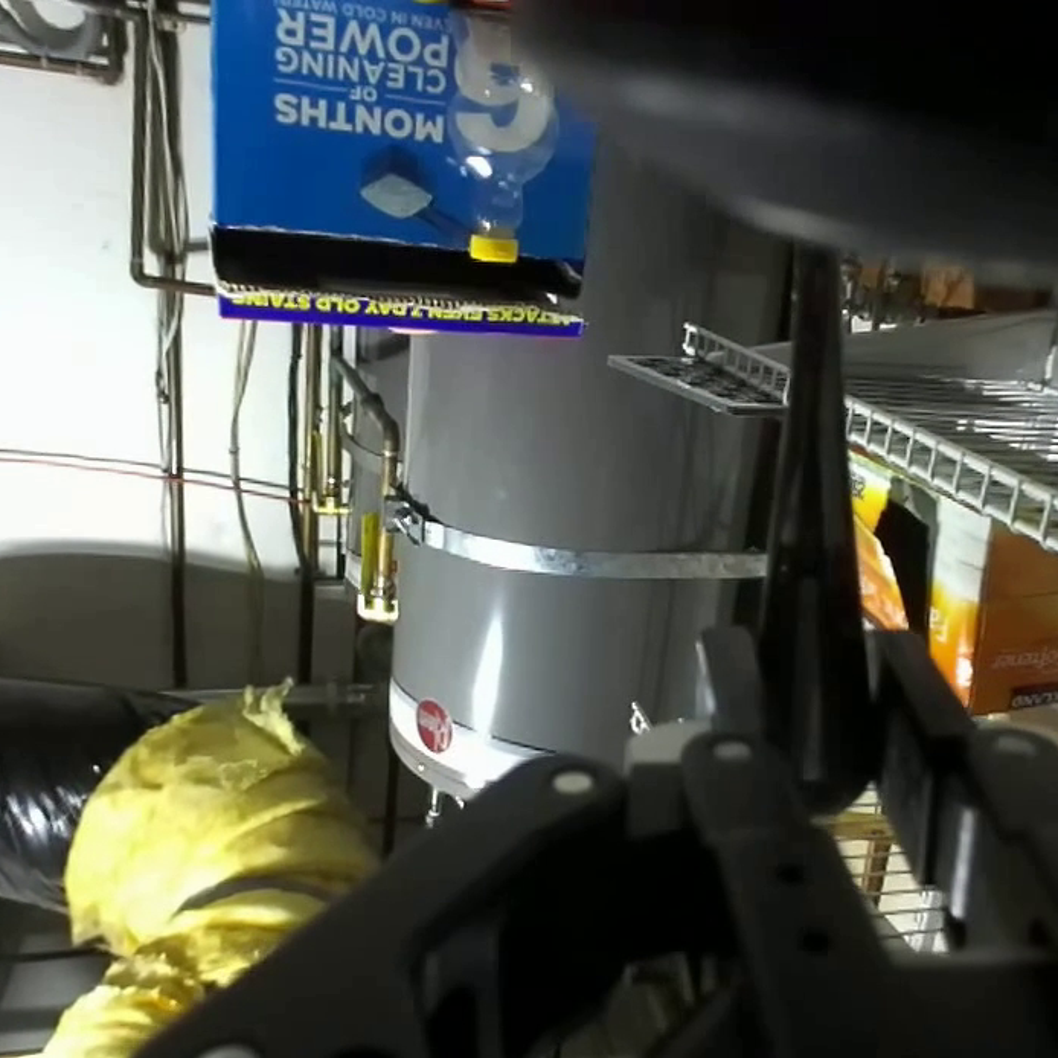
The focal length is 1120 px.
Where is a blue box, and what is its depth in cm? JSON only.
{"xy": [401, 139], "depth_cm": 86.0}
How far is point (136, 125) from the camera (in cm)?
219.9
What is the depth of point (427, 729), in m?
1.541
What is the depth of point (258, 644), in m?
2.545
